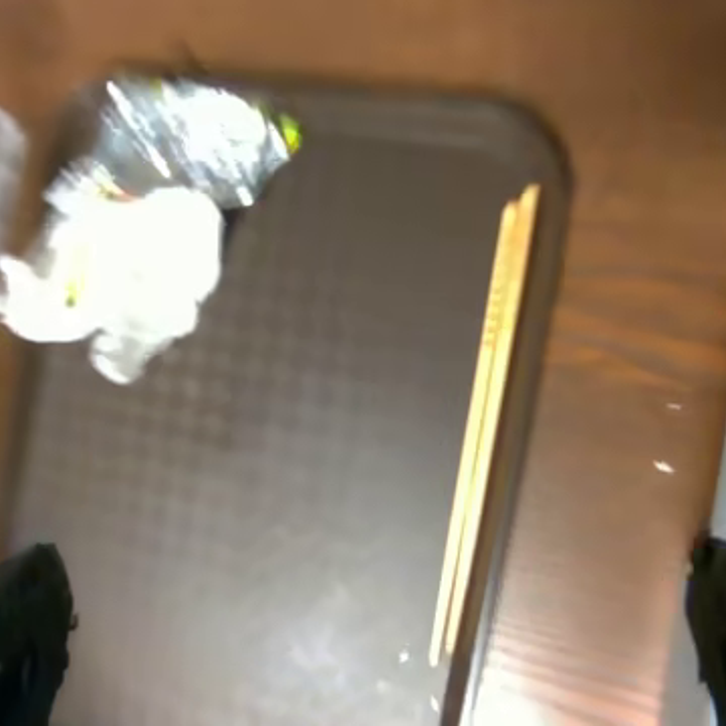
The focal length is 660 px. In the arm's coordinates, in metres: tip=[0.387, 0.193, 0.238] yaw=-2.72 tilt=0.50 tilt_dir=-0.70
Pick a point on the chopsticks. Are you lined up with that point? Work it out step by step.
Chopsticks: at (489, 422)
Going straight down, the gripper lands at: (478, 437)
Offset right in the image ≈ 0.006 m
Offset up in the image ≈ 0.007 m
Image right, in the arm's axes = (cos(yaw), sin(yaw)) = (cos(-2.72), sin(-2.72)) = (-0.912, -0.409)
Image up, in the arm's axes = (-sin(yaw), cos(yaw)) = (0.409, -0.912)
Move = offset right × image right + offset up × image up = 0.006 × (-0.912, -0.409) + 0.007 × (0.409, -0.912) = (-0.003, -0.009) m
Goal = tip + move = (0.387, 0.193) + (-0.003, -0.009) = (0.384, 0.184) m
Length of the move = √((-0.003)² + (-0.009)²) = 0.009 m
Lined up (within 0.02 m)? 0.009 < 0.02, so yes
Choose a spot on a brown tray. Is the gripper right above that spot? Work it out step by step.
Brown tray: at (271, 464)
Going straight down, the gripper lands at: (478, 437)
Offset right in the image ≈ -0.112 m
Offset up in the image ≈ -0.019 m
Image right, in the arm's axes = (cos(yaw), sin(yaw)) = (cos(-2.72), sin(-2.72)) = (-0.912, -0.409)
Image up, in the arm's axes = (-sin(yaw), cos(yaw)) = (0.409, -0.912)
Move = offset right × image right + offset up × image up = -0.112 × (-0.912, -0.409) + (-0.019) × (0.409, -0.912) = (0.094, 0.063) m
Goal = tip + move = (0.387, 0.193) + (0.094, 0.063) = (0.481, 0.256) m
Length of the move = √(0.094² + 0.063²) = 0.113 m
Lined up (within 0.02 m)? 0.113 ≥ 0.02, so no
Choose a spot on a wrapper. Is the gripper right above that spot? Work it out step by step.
Wrapper: at (190, 132)
Going straight down, the gripper lands at: (478, 437)
Offset right in the image ≈ -0.149 m
Offset up in the image ≈ 0.158 m
Image right, in the arm's axes = (cos(yaw), sin(yaw)) = (cos(-2.72), sin(-2.72)) = (-0.912, -0.409)
Image up, in the arm's axes = (-sin(yaw), cos(yaw)) = (0.409, -0.912)
Move = offset right × image right + offset up × image up = -0.149 × (-0.912, -0.409) + 0.158 × (0.409, -0.912) = (0.201, -0.083) m
Goal = tip + move = (0.387, 0.193) + (0.201, -0.083) = (0.588, 0.110) m
Length of the move = √(0.201² + (-0.083)²) = 0.217 m
Lined up (within 0.02 m)? 0.217 ≥ 0.02, so no
